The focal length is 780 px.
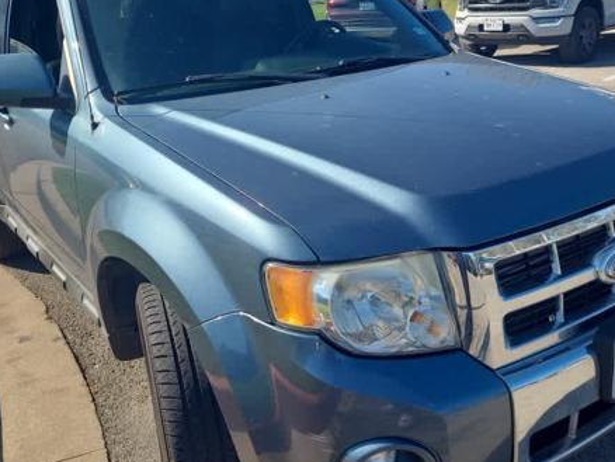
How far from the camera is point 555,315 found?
213 cm

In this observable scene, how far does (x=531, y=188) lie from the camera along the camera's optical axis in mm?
2082

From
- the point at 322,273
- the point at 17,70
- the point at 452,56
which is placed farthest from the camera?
the point at 452,56

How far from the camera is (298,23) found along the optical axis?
347 centimetres

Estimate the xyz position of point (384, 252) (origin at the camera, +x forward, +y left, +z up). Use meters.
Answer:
(1.92, -0.19, -0.05)

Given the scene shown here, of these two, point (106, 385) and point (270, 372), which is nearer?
point (270, 372)

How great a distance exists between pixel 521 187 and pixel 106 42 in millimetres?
1714

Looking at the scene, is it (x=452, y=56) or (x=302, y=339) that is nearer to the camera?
(x=302, y=339)

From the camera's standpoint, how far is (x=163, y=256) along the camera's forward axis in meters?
2.23

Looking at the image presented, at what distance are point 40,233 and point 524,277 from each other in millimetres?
2447

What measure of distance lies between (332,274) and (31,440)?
1.93 meters

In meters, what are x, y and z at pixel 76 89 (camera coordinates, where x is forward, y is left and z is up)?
(2.93, 0.86, 0.53)

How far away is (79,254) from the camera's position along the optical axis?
307 cm

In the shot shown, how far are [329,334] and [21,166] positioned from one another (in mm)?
2210

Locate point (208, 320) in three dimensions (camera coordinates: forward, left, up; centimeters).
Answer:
(208, 26, -24)

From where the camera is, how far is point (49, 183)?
322 centimetres

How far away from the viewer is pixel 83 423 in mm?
3332

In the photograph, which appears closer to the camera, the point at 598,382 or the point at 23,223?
the point at 598,382

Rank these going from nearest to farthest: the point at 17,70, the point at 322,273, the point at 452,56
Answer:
the point at 322,273 → the point at 17,70 → the point at 452,56

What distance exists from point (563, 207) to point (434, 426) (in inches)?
27.1

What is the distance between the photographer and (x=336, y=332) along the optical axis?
1.93 m

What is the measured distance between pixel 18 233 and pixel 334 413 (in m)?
2.74

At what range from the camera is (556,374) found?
2039 millimetres
